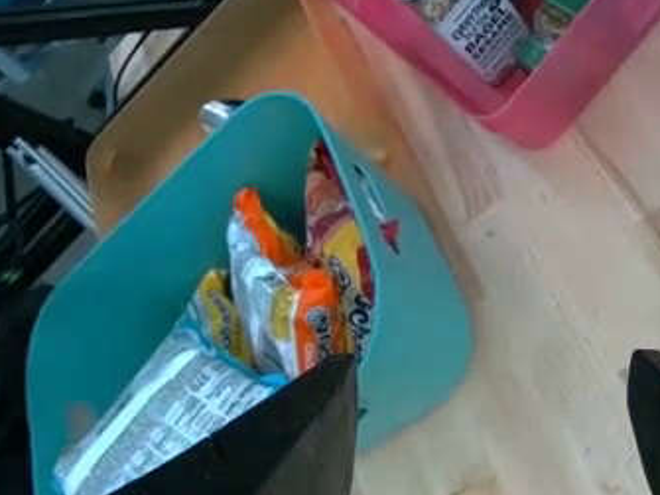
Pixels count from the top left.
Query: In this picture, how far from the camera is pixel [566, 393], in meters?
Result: 0.328
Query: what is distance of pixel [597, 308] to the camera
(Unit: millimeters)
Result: 328
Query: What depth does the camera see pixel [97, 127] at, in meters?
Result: 0.636
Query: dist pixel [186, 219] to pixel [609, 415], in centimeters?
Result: 28.3
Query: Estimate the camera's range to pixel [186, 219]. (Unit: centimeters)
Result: 43.4
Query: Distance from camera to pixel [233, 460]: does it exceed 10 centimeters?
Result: no
